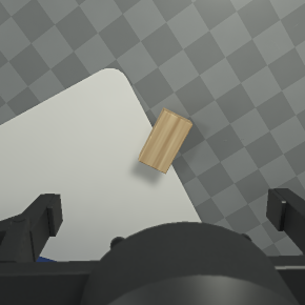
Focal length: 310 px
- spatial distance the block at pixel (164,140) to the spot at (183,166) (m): 0.044
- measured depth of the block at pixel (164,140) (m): 0.280
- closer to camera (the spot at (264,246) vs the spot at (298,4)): spot at (298,4)
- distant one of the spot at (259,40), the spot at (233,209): spot at (233,209)
